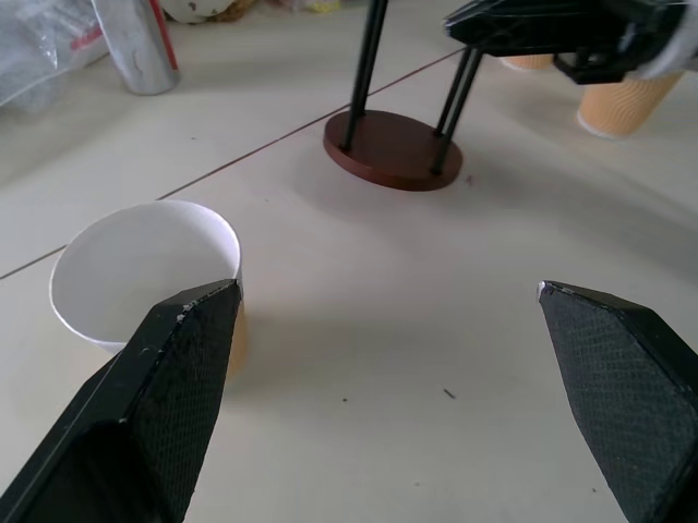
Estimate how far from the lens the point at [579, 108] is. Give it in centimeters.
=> 39.6 centimeters
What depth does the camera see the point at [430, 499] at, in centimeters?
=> 19.6 centimeters
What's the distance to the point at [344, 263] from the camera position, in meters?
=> 0.275 meters
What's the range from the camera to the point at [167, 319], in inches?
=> 2.8 inches
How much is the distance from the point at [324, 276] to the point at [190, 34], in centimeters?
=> 32.7 centimeters
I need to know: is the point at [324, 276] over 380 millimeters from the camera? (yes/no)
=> No
